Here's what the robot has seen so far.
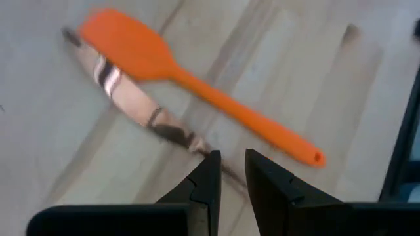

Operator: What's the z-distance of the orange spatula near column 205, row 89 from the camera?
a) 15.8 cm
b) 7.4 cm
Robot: a) 15.8 cm
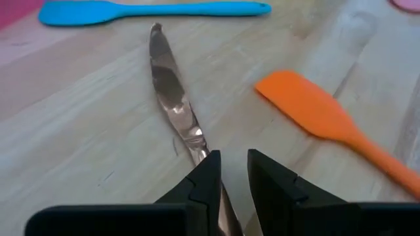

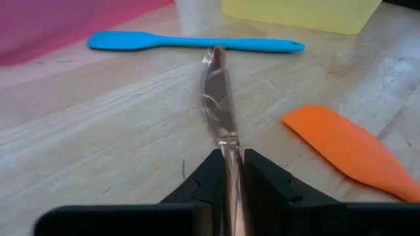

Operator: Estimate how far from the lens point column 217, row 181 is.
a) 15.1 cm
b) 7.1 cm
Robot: b) 7.1 cm
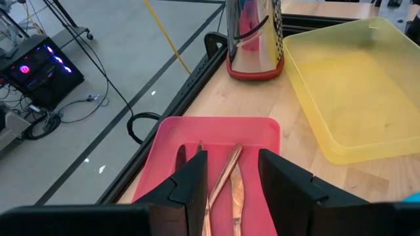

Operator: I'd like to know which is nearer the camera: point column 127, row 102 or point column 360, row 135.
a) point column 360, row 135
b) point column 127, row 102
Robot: a) point column 360, row 135
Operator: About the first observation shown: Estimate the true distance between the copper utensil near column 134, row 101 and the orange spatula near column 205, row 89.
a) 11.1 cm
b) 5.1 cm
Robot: b) 5.1 cm
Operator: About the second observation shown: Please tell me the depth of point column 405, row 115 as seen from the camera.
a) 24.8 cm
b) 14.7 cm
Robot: b) 14.7 cm
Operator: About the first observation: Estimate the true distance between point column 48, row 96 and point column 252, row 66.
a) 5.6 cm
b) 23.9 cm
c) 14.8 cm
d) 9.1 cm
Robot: c) 14.8 cm
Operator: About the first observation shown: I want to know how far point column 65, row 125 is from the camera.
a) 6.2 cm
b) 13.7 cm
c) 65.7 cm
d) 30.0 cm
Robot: b) 13.7 cm
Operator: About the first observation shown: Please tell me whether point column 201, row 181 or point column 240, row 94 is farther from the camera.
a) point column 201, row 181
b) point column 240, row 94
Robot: b) point column 240, row 94
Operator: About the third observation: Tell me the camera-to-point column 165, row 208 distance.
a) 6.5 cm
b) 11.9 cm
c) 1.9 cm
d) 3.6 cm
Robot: d) 3.6 cm
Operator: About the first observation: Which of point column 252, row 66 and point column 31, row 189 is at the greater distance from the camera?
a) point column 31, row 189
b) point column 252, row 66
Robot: b) point column 252, row 66
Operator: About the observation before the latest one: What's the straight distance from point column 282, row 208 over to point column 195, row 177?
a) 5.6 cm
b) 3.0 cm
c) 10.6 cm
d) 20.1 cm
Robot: b) 3.0 cm
